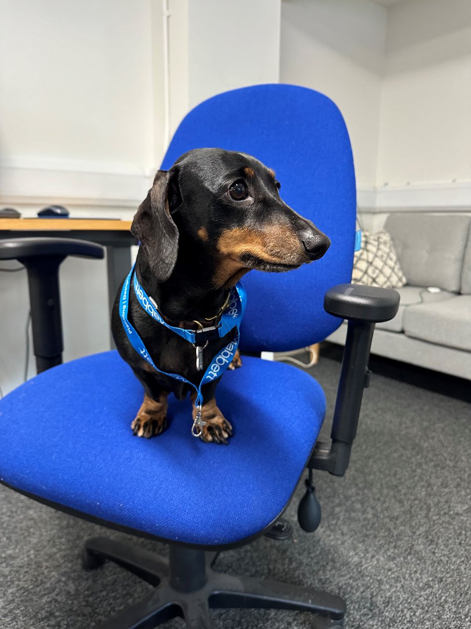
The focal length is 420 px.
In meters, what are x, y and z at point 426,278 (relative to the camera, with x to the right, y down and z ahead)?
(1.24, -0.23, 2.73)

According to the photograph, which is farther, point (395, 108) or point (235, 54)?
point (395, 108)

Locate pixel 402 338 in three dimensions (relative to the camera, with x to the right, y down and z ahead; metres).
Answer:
(0.90, 0.13, 2.28)

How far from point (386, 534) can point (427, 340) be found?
1.22m

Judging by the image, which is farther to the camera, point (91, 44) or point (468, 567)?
point (91, 44)

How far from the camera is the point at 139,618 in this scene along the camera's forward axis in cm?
79

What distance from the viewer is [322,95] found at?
0.90m

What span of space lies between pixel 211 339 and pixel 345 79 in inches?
111

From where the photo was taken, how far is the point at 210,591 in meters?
0.84

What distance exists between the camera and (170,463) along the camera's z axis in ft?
1.84

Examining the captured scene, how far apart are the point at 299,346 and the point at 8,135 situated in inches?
51.9

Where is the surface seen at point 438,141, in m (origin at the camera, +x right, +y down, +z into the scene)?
(1.41, -1.20, 2.92)

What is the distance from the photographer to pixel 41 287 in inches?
33.4

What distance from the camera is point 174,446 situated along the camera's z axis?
23.8 inches

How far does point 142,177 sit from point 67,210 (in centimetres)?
46

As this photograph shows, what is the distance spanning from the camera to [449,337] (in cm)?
206

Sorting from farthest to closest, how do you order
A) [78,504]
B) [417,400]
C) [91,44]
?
1. [417,400]
2. [91,44]
3. [78,504]

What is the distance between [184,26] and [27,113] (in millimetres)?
704

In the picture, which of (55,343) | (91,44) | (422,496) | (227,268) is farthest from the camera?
(91,44)

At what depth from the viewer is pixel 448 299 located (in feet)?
8.05

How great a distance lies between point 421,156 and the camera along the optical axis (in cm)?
302

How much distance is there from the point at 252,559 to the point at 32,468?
0.76m

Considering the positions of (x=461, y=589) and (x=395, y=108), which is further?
(x=395, y=108)
